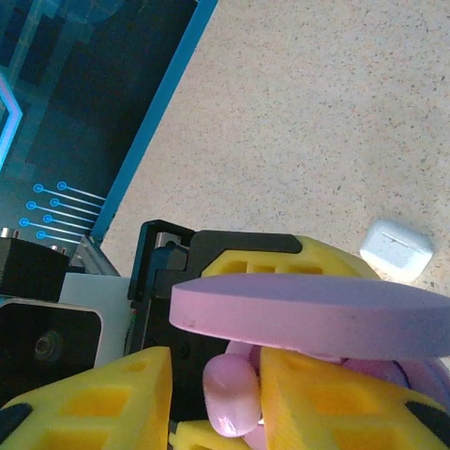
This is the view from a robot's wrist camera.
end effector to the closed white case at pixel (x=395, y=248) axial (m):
0.221
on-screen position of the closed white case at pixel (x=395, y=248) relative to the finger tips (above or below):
above
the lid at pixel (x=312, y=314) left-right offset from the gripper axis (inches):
right by 0.6
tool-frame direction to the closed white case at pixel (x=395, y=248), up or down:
down
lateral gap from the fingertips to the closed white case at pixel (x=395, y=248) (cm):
right by 16.5
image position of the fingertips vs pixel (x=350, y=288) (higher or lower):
lower
